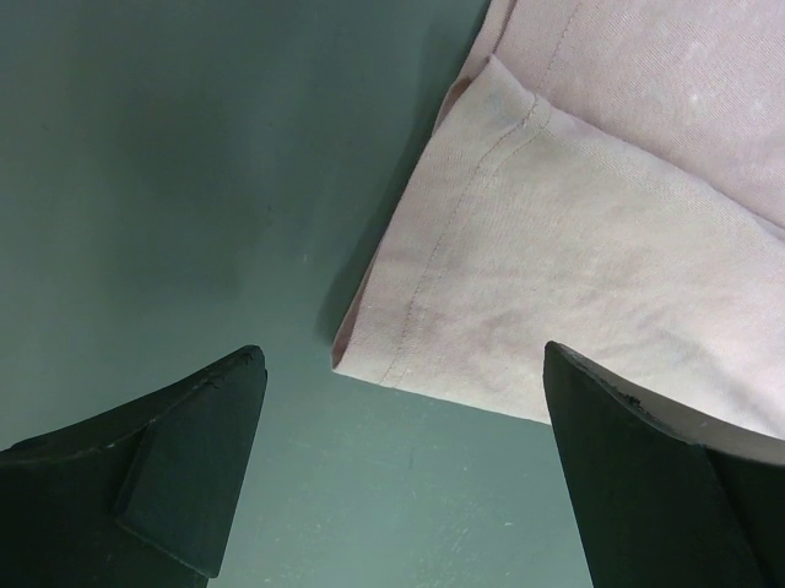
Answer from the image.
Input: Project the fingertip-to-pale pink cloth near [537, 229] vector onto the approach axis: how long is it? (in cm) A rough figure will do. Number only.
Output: 6
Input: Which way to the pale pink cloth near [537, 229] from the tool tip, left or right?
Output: right
